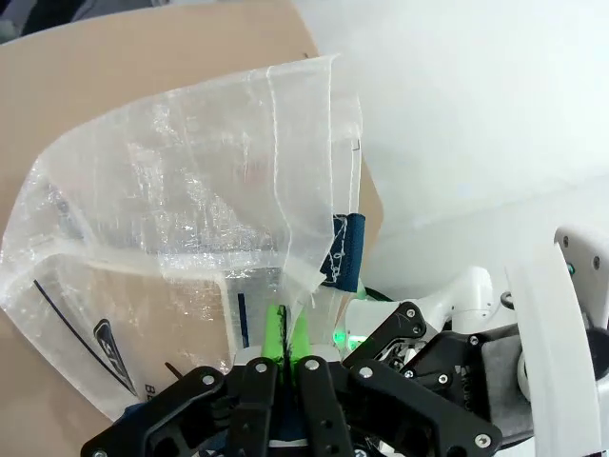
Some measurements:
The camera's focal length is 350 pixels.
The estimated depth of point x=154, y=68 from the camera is 36.2 cm.
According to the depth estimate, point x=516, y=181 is 131.1 cm from the camera.
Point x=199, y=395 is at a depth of 9.1 cm.
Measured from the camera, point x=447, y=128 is 126.5 cm away.
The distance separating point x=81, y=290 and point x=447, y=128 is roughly 135.6 cm.
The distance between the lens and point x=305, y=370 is 10.1 cm.
